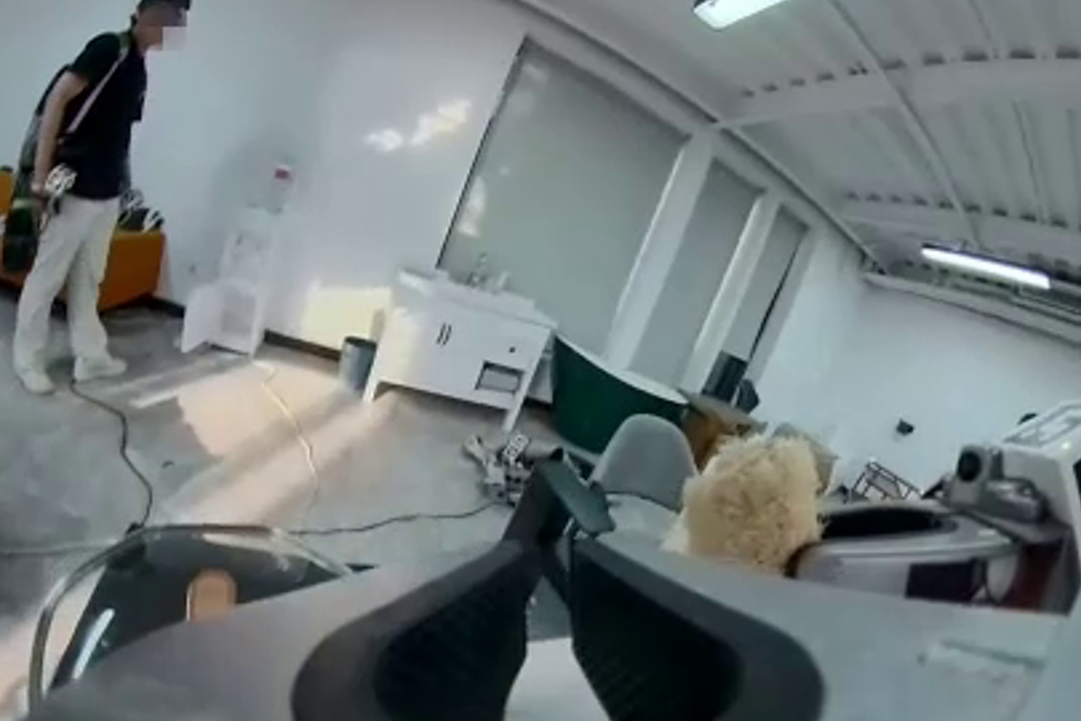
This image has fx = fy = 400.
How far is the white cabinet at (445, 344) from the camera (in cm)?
235.0
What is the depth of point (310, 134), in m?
2.060
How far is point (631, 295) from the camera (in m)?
3.079
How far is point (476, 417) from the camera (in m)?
2.510
